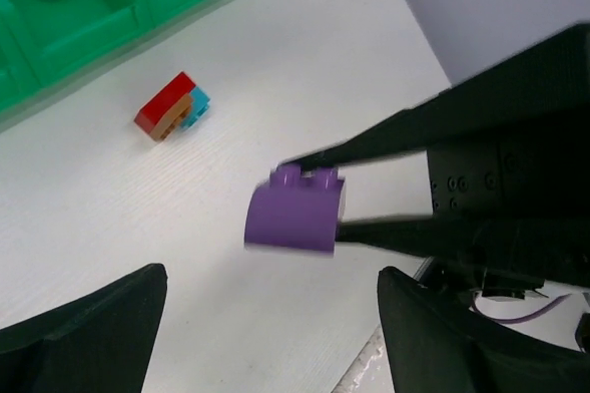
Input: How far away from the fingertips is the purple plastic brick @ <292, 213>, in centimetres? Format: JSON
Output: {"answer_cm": 2.9}
